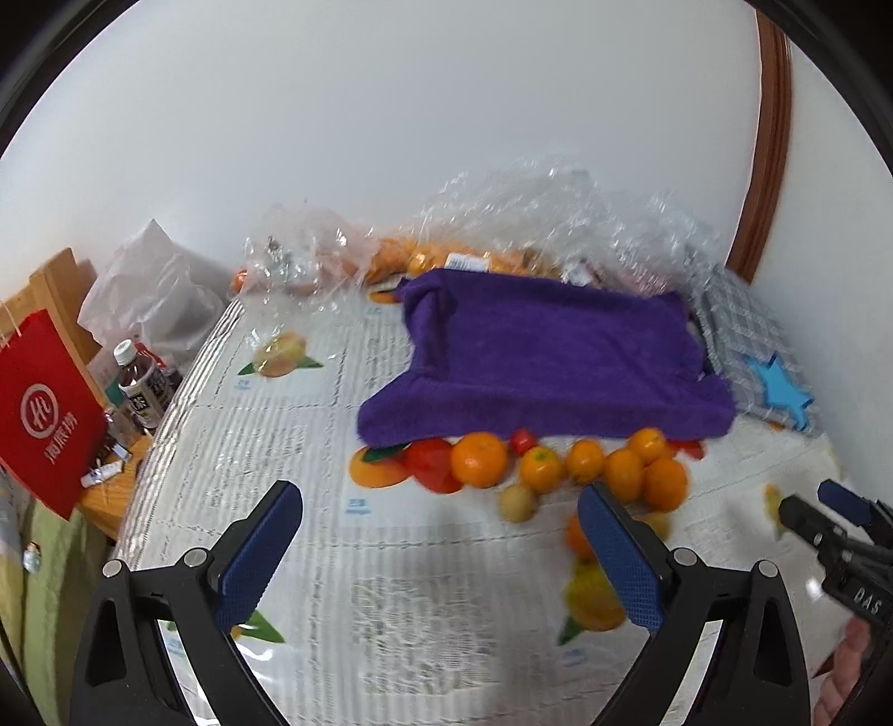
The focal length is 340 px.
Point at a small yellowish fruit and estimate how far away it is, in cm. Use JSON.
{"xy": [518, 503], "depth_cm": 20.9}
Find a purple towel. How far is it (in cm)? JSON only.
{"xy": [547, 358], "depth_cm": 34.0}
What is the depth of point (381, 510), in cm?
21.7
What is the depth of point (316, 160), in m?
0.411
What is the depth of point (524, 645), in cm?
15.3
